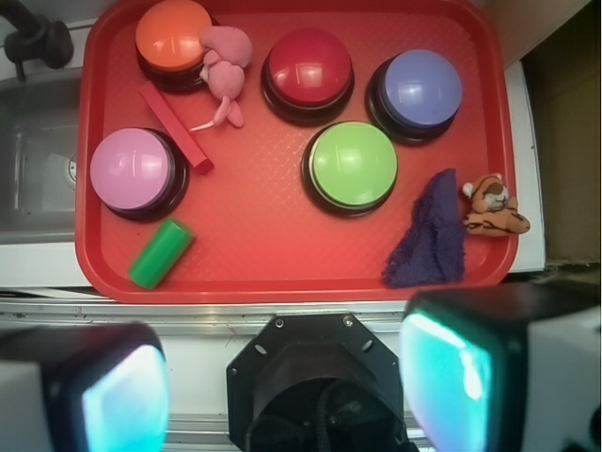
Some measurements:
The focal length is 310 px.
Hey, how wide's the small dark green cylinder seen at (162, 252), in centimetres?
2.8 cm

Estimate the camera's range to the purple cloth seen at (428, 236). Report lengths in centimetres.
28.0 cm

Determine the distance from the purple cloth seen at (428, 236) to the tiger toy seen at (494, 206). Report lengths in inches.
2.7 in

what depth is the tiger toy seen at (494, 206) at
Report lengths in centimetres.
27.9 cm

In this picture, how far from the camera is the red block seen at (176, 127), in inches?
10.5 in

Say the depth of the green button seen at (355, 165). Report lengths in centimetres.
26.3 cm

